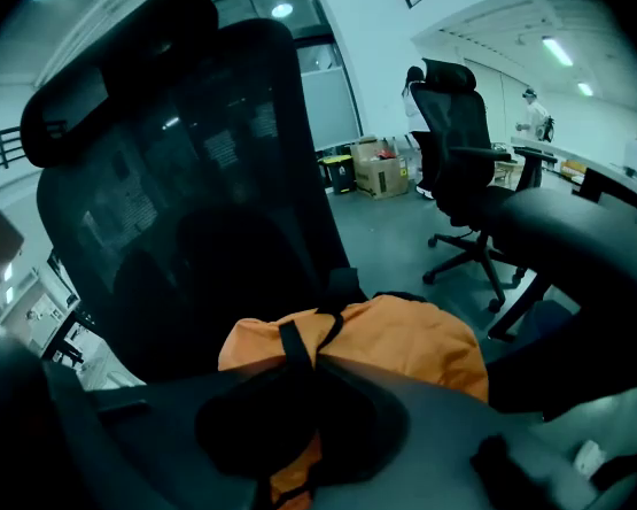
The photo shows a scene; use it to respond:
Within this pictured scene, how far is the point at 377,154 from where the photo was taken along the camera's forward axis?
82.71 inches

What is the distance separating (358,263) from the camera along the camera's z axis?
125.0 cm

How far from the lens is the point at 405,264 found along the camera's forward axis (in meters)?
1.11

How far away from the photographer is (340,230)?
68.36 inches

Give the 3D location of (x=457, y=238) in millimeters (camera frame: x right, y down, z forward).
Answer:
(883, -120, 956)

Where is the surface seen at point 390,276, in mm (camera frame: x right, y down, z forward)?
(462, 130, 1065)

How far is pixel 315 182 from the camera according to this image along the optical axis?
0.20 metres

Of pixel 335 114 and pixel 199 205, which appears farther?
pixel 335 114

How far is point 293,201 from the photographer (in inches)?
7.95

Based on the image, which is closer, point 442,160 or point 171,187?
point 171,187

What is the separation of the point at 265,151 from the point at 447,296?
3.453ft

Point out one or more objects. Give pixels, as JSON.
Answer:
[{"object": "black strap", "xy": [295, 349]}, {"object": "bag", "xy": [396, 337]}]

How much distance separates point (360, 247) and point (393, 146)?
68.59 inches

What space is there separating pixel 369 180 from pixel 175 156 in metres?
2.35

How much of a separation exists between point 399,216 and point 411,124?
1276mm

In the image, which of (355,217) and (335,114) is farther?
(335,114)

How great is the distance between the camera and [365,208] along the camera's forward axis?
80.14 inches

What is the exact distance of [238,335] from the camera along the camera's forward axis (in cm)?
11.8
